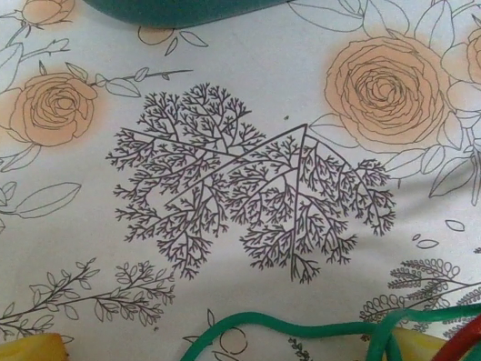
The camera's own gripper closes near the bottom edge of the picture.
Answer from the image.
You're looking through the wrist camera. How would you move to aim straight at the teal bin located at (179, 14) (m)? In the plane perpendicular to the gripper's axis, the tool must move to align with the teal bin located at (179, 14) by 0.011 m to the left and 0.081 m up.
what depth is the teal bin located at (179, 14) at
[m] From where the picture was taken, the teal bin located at (179, 14) is about 0.104 m away.
